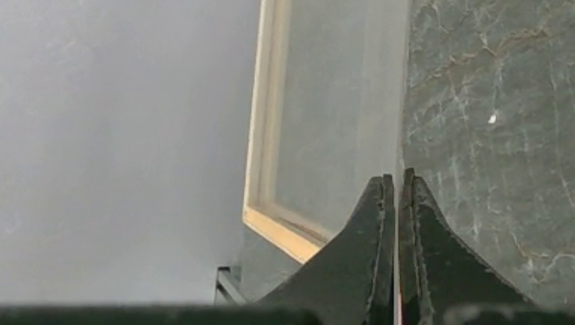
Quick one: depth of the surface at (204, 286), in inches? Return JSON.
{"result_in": 27}
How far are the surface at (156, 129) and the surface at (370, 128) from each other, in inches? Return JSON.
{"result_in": 14}
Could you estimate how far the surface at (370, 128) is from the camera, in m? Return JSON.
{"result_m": 0.35}
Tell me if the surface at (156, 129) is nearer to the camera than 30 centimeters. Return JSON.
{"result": false}
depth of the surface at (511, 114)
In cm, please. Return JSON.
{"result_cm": 23}
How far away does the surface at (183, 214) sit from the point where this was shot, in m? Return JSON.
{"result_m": 0.67}
